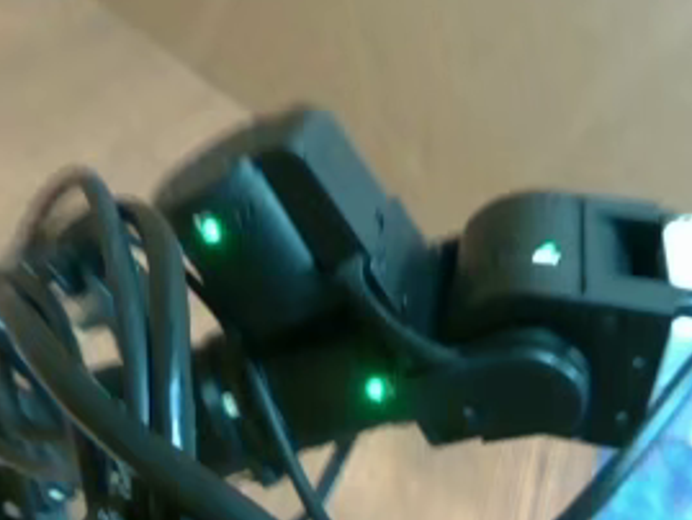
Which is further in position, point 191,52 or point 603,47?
point 191,52

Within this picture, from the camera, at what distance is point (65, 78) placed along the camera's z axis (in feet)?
2.72

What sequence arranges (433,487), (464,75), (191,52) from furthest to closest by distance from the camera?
(191,52) > (464,75) > (433,487)

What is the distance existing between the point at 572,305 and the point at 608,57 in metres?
0.62

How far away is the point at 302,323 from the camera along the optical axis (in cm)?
30.5

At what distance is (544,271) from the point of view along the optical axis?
28.1cm

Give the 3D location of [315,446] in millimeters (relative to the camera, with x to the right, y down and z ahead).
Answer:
(-13, 72, 326)

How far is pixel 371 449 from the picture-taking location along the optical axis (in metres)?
0.70

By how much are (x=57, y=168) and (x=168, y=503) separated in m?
0.69

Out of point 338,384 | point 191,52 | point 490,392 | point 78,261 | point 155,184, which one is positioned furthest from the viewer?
point 191,52

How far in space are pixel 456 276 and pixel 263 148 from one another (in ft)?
0.27

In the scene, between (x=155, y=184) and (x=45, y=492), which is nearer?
(x=45, y=492)

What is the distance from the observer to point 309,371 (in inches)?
12.32

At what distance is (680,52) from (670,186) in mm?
128

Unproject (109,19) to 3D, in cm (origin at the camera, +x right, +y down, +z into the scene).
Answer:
(-28.1, -28.7, 96.0)

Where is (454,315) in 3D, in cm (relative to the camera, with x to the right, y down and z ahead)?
(3.4, 1.8, 28.6)

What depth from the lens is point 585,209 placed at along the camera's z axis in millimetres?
314

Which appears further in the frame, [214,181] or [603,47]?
[603,47]

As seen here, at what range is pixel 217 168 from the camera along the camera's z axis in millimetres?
290

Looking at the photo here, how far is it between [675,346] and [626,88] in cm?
61.6

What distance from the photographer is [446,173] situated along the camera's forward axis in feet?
3.06

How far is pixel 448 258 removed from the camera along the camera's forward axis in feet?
1.10

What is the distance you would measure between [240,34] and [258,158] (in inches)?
27.49
